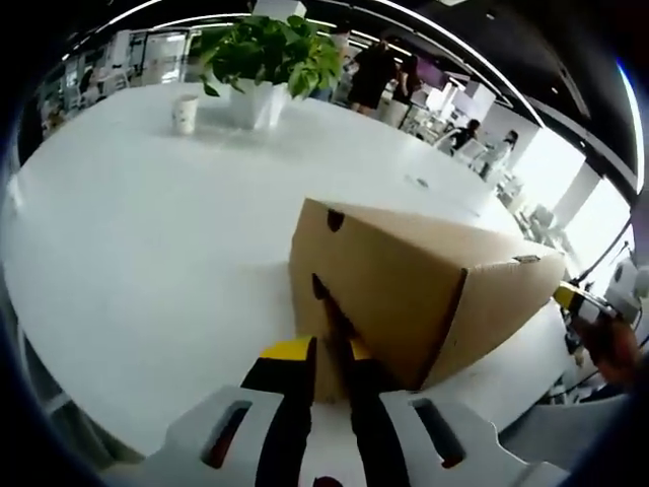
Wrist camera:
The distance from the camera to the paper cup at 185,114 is 31.8 centimetres.
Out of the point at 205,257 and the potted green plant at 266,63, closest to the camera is the point at 205,257.
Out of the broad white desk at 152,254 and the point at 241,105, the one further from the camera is the point at 241,105.
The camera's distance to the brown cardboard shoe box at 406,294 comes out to 7.0 centimetres.
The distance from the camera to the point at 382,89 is 220.0 centimetres.
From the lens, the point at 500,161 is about 278.1 centimetres away.
